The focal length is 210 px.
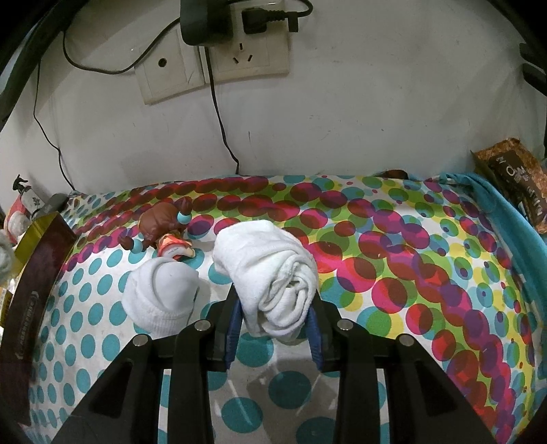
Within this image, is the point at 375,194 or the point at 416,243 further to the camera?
the point at 375,194

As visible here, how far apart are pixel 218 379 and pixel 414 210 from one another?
22.0 centimetres

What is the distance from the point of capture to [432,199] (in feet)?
0.601

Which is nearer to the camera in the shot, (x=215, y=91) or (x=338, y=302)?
(x=338, y=302)

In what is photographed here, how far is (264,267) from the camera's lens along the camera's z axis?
0.094 m

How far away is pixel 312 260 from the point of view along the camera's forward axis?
0.106 m

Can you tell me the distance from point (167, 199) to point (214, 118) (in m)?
0.113

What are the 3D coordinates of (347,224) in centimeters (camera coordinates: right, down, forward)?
(6.4, -0.6, 17.4)

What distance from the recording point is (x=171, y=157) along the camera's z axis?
240 millimetres

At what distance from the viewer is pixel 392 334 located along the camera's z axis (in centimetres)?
10.7

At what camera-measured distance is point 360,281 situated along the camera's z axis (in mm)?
137

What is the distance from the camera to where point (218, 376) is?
103 mm

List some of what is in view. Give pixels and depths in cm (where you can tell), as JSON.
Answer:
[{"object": "fallen doll", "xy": [164, 225], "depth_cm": 15.6}, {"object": "brown snack packet", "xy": [516, 181]}, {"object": "spotted cloth", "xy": [410, 273], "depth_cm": 13.3}, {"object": "large rolled sock", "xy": [270, 283], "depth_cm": 9.3}]

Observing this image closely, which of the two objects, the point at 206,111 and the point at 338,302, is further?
the point at 206,111

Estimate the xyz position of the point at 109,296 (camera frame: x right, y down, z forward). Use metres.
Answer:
(-0.155, 0.061, 0.148)

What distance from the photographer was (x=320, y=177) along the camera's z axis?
0.226 meters

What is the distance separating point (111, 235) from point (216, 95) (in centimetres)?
20.6

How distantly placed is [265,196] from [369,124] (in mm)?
136
